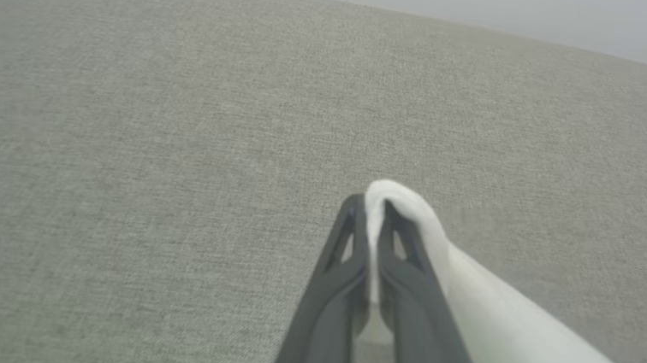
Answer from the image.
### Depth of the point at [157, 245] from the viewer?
0.192 m

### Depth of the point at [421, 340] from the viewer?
0.065 m

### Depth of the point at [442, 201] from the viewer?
0.216 m

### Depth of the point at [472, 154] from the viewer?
0.243 m

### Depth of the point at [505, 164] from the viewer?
0.239 m

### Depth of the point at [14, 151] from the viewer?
0.223 m

